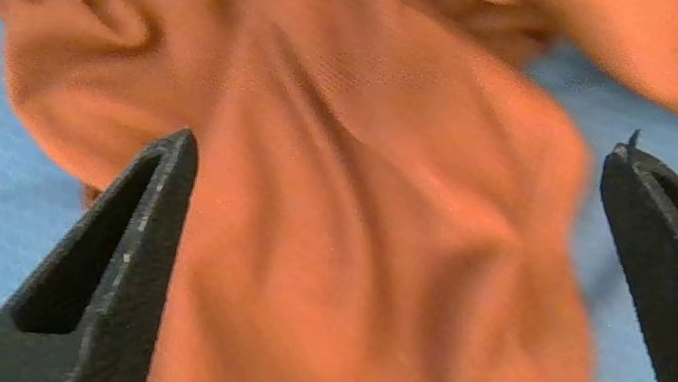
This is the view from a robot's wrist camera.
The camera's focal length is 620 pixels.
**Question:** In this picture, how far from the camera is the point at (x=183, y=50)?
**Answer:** 22.3 centimetres.

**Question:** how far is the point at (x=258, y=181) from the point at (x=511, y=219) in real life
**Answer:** 9.3 centimetres.

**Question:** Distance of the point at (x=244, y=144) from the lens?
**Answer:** 22.3 centimetres.

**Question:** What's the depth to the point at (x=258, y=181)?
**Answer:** 22.5 centimetres.

